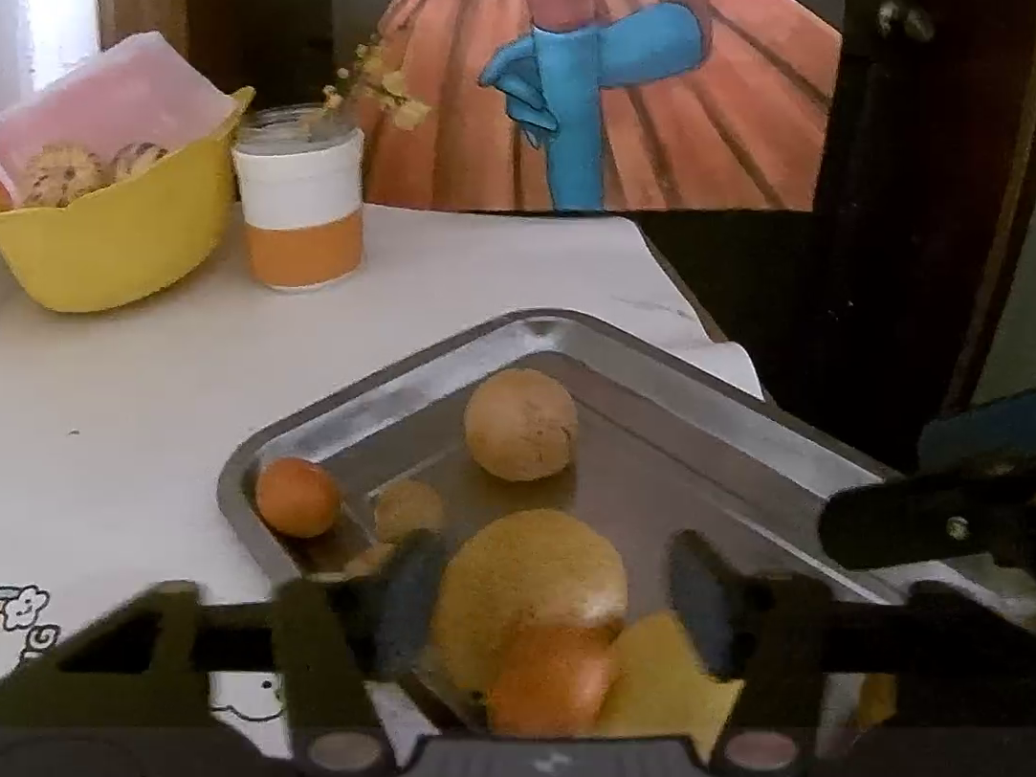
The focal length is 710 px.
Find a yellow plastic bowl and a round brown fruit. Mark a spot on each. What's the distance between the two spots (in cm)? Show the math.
Yellow plastic bowl: at (135, 237), depth ≈ 35.9 cm
Round brown fruit: at (523, 419), depth ≈ 27.0 cm
Gap across the image ≈ 25.3 cm
Depth gap = 35.9 - 27.0 = 8.9 cm
Distance = sqrt(gap across the image^2 + depth gap^2) = sqrt(25.3^2 + 8.9^2) = 26.8 cm
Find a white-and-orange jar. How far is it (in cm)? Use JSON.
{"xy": [295, 156], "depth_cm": 38.1}
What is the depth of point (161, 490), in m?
0.271
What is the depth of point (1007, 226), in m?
0.678
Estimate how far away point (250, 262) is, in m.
0.431
